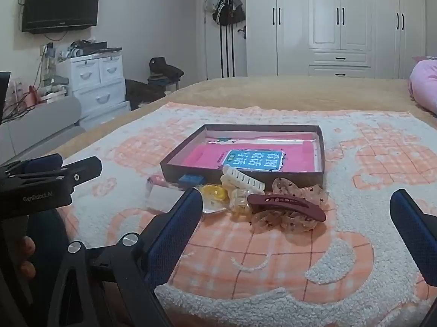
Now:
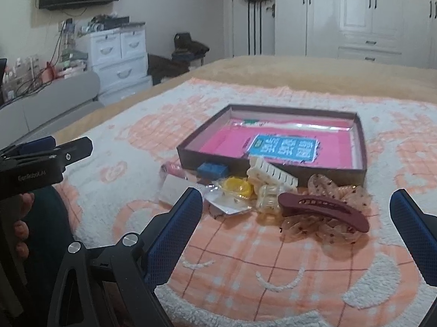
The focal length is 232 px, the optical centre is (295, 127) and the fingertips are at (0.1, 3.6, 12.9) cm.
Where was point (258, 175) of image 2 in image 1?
[230, 181]
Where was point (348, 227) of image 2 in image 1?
[306, 217]
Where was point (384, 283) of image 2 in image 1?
[341, 262]
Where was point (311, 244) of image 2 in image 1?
[276, 233]
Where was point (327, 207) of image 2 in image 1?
[288, 202]
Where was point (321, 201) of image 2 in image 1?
[283, 198]
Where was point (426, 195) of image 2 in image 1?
[380, 190]
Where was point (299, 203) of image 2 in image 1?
[265, 201]
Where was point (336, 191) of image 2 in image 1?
[297, 191]
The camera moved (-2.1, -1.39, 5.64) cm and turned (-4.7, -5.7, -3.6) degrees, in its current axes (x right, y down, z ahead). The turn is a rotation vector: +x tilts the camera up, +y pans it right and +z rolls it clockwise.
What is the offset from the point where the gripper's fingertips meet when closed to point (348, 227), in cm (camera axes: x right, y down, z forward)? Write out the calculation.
Match in image 1: (306, 217)
Lens distortion: too large to triangulate
Estimated depth ≈ 22.3 cm
Right of the camera ≈ 5.5 cm
Down from the camera ≈ 10.5 cm
From the fingertips = (right, down, depth) - fingertips = (5.5, 10.5, 22.3) - (0.1, 3.6, 12.9) = (5.4, 6.9, 9.4) cm
Between the fingers? no
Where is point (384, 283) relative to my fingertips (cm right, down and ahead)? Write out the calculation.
Match in image 1: (341, 262)
Lens distortion: too large to triangulate
Estimated depth ≈ 17.4 cm
Right of the camera ≈ 8.6 cm
Down from the camera ≈ 15.1 cm
From the fingertips = (right, down, depth) - fingertips = (8.6, 15.1, 17.4) - (0.1, 3.6, 12.9) = (8.5, 11.5, 4.5) cm
Between the fingers? no
